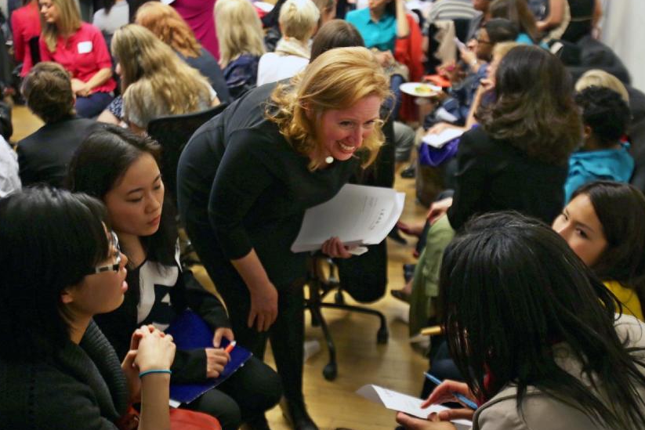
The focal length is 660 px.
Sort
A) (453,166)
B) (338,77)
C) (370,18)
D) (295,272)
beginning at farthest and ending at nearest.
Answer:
(370,18) > (453,166) > (295,272) > (338,77)

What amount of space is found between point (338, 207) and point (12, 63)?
211 inches

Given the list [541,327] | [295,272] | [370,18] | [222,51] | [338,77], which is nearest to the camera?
[541,327]

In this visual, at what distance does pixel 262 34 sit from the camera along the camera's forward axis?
4.02m

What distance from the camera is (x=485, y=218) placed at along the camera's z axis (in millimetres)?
1260

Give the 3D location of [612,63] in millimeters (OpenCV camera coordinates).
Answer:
(1947, -1020, 4452)

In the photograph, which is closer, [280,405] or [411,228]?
[280,405]

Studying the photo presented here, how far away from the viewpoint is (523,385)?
111 cm

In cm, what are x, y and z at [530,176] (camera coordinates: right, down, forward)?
(71, -13, 224)

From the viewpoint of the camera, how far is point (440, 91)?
13.8 ft

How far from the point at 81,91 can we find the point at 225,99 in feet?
4.15

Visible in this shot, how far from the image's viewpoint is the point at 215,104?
10.9ft

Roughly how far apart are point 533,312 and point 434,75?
400cm

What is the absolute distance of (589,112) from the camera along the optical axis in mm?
2687

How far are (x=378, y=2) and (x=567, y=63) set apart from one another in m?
1.35

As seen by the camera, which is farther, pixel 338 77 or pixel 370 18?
pixel 370 18

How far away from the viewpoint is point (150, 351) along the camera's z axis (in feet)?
4.71

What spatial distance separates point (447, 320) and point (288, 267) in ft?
3.25

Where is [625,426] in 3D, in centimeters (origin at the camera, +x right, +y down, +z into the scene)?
(50, 35, 107)

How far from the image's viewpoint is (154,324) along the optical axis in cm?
189

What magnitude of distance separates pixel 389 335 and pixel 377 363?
214mm

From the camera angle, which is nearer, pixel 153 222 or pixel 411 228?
pixel 153 222

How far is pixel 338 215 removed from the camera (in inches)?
88.9
